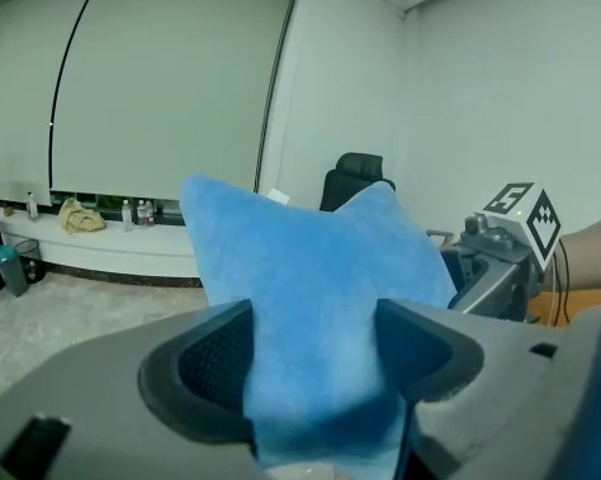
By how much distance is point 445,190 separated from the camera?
102.2 cm

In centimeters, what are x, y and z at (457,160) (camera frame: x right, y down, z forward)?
(99.2, -47.6, 92.0)

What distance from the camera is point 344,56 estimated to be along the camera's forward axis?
3.173ft

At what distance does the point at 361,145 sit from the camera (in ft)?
4.19

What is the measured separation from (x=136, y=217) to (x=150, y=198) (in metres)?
0.18

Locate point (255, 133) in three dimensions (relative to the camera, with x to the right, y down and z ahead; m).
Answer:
(-0.329, -0.741, 1.206)

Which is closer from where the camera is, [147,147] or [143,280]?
[147,147]

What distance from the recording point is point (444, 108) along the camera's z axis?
0.91 meters

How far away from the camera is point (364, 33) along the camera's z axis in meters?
0.91

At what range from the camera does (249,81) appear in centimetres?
103.1

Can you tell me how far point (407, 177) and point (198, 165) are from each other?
1.54 m

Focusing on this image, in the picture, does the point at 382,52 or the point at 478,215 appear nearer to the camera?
the point at 478,215

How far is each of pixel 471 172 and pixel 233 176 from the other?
1.56 m

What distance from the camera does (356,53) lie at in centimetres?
97.6

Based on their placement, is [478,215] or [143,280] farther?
[143,280]

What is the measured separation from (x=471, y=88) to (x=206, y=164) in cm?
185.3

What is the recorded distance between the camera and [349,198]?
121.2 centimetres

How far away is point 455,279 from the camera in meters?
0.19

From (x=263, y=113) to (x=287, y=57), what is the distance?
41.6 centimetres

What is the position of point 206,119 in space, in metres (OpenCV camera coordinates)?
(-0.648, -0.779, 1.058)

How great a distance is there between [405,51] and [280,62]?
1.14m
